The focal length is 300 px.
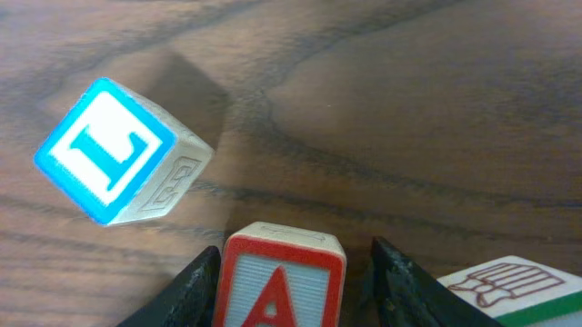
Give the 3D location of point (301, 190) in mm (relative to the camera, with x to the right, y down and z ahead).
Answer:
(5, 10, 102)

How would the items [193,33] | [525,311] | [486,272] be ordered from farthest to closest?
[193,33], [486,272], [525,311]

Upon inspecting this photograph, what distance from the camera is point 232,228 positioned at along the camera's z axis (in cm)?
10.3

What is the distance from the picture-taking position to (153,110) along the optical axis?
0.085 metres

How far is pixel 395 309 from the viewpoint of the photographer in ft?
0.245

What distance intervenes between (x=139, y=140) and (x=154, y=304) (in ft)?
0.133

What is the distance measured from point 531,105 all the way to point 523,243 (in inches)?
1.82

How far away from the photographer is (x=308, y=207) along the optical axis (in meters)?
0.101

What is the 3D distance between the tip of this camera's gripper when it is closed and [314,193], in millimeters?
26

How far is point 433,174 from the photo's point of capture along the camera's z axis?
9.9cm

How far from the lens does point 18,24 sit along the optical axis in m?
0.119

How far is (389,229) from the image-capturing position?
9.8 cm

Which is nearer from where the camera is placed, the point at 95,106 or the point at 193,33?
the point at 95,106

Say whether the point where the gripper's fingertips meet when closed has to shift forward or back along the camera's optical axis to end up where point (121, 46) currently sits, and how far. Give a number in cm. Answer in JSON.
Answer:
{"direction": "forward", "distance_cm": 1.9}

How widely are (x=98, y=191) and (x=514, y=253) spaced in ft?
0.413

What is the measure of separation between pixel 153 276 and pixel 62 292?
0.035 meters

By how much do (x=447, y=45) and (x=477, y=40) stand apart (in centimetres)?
1.1

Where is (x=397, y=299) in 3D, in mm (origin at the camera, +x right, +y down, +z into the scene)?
(27, 33, 71)

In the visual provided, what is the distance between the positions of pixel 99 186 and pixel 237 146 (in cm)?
4.4

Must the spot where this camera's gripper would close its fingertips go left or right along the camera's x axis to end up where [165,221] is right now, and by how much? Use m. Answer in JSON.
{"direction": "left", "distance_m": 0.043}

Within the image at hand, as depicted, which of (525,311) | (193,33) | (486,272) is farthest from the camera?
(193,33)

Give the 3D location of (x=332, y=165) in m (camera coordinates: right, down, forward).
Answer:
(0.015, 0.001, 0.102)

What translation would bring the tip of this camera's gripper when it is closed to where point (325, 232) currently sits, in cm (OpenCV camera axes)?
(1.3, -1.1, 0.5)

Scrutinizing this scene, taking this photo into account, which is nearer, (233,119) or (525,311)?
(525,311)

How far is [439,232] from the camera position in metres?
0.097

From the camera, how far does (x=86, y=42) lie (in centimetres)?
11.6

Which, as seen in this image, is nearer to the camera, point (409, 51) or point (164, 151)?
point (164, 151)
